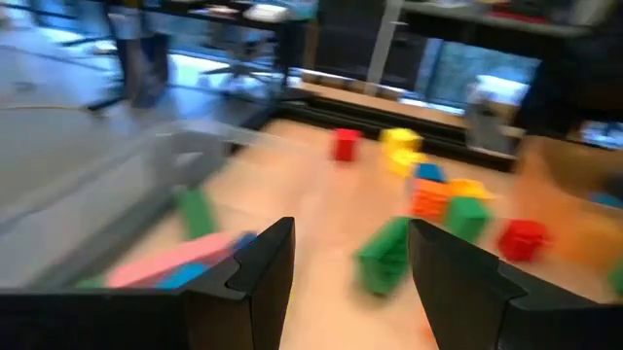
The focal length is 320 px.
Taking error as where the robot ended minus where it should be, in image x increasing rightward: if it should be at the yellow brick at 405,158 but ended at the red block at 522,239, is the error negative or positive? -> Positive.
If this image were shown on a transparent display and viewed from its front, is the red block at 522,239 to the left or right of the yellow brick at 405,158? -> Right.
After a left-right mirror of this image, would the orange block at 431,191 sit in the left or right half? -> Left.
